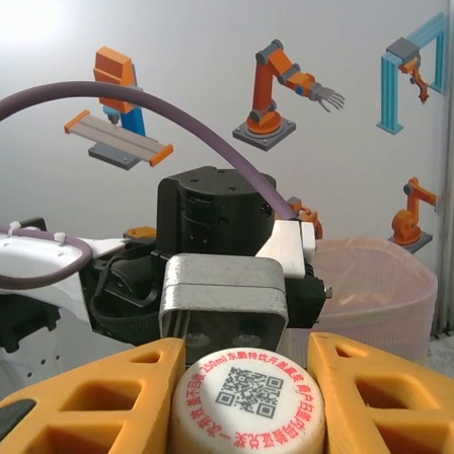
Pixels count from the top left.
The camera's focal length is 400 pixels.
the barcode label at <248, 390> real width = 11 millimetres
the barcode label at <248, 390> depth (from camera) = 77 millimetres
